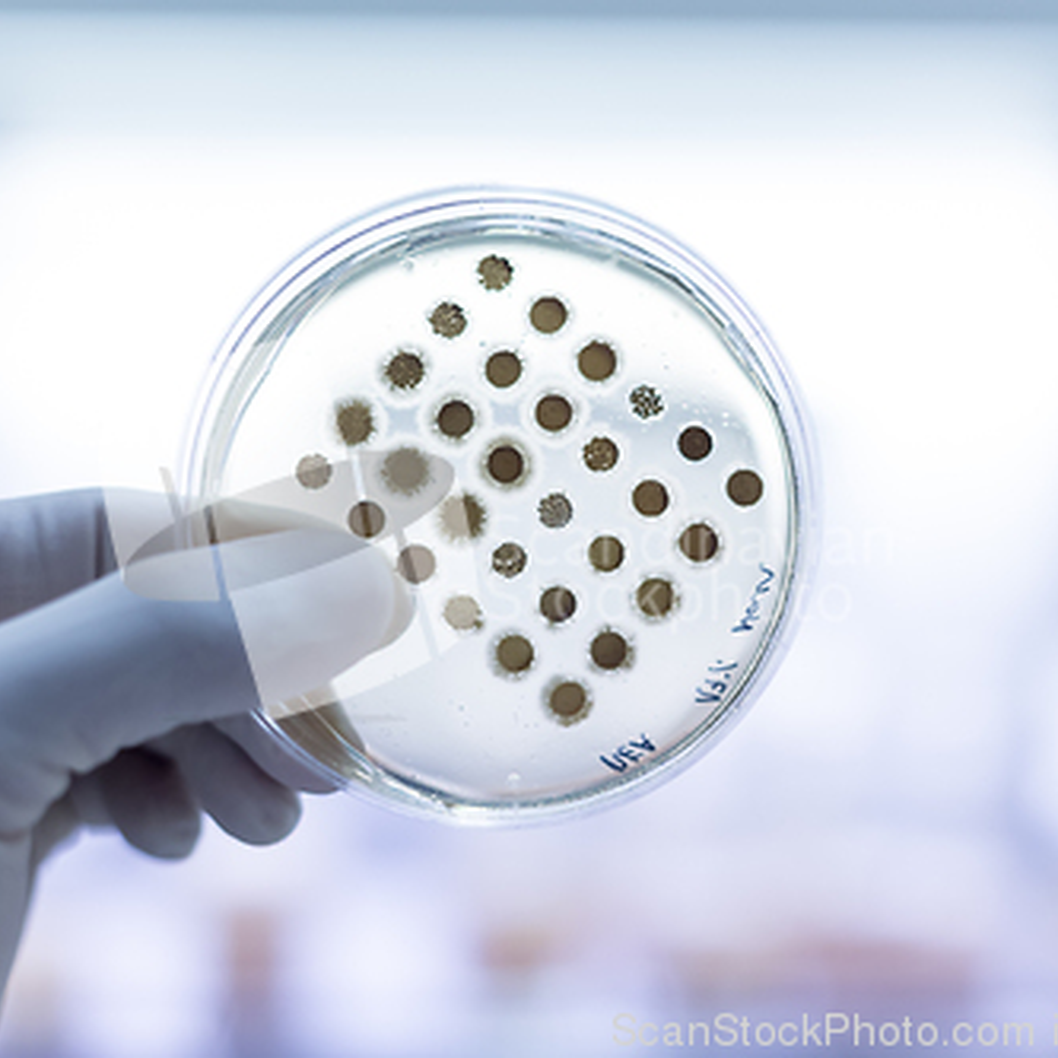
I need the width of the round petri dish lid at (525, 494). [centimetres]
About 8.9 centimetres
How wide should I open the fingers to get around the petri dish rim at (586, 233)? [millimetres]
About 93 millimetres
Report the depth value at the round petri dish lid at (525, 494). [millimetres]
About 161 millimetres
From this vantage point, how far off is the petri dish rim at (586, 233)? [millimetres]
About 168 millimetres
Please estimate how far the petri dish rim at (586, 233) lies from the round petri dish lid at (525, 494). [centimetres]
About 4.0 centimetres
